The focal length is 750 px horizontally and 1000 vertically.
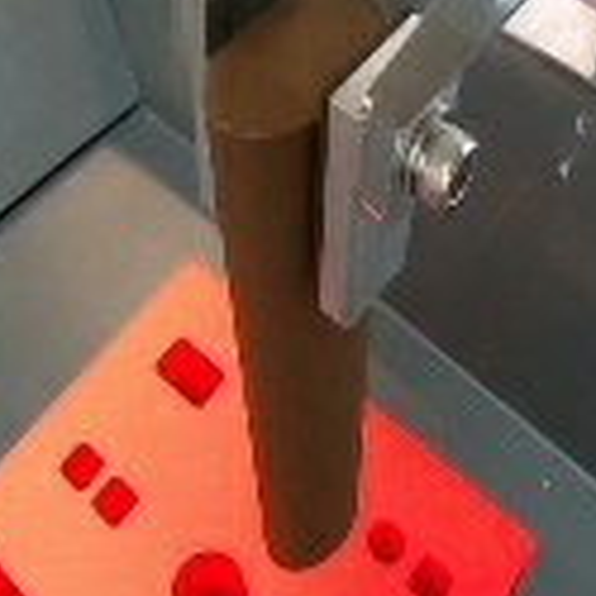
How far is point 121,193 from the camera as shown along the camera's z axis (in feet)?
1.803

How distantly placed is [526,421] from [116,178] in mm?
318

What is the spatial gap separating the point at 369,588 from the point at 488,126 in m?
0.202

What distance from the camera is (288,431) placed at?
179 millimetres

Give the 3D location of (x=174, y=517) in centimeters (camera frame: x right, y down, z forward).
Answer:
(-6.1, 8.1, 36.0)

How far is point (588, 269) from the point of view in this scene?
0.406 m

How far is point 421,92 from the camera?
4.48 inches

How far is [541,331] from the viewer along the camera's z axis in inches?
17.09

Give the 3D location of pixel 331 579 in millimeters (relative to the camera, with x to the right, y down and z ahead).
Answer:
(16, 100, 347)

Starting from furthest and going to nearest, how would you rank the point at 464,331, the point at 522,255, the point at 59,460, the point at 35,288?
the point at 35,288 → the point at 464,331 → the point at 522,255 → the point at 59,460

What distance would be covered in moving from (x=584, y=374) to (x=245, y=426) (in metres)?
0.193

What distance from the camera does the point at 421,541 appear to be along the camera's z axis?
1.176 ft

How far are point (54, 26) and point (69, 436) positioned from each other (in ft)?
0.931

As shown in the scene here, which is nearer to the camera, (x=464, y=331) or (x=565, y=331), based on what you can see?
(x=565, y=331)

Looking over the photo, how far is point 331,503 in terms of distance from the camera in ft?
0.688

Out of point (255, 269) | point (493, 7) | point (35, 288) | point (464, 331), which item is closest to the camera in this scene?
point (493, 7)

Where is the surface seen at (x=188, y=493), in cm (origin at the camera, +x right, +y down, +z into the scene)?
(-5.5, 7.4, 36.7)

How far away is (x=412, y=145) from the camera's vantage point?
0.386 feet

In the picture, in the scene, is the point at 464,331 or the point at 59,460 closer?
the point at 59,460

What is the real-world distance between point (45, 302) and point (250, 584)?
0.762 feet

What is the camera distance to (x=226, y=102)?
0.124 metres

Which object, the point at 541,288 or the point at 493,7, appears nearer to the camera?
the point at 493,7

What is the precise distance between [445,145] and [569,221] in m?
0.314
